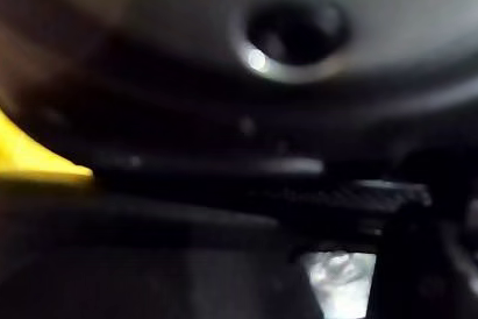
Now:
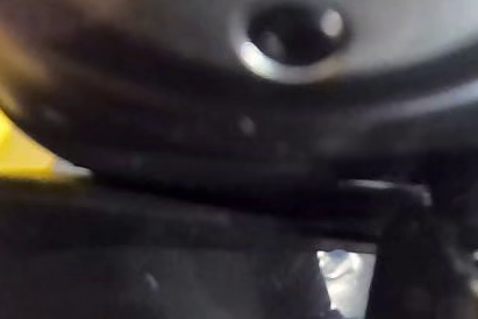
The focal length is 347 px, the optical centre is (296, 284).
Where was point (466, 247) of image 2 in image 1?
on the gripper
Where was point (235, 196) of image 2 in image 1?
on the gripper
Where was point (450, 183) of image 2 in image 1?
on the gripper
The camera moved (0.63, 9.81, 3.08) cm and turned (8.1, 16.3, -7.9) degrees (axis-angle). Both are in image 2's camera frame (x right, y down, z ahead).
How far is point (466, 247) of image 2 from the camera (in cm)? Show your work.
In image 1: it moves with the camera, so can't triangulate
Depth by eye ≈ 4.9 cm
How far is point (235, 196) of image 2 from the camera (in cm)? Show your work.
In image 1: it moves with the camera, so can't triangulate
Depth by eye ≈ 6.3 cm
